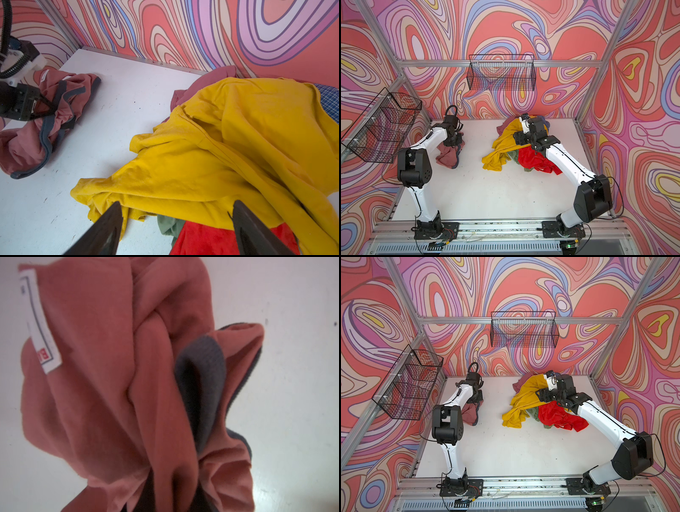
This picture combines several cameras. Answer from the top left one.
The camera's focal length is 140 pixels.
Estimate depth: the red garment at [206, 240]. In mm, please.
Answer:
191 millimeters
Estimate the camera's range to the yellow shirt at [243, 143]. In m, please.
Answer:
0.198 meters
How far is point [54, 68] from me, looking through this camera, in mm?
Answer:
639 millimeters
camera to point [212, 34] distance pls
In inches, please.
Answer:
14.7 inches
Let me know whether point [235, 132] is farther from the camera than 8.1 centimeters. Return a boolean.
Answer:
true
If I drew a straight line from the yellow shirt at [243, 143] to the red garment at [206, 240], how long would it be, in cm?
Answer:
13.4 centimeters
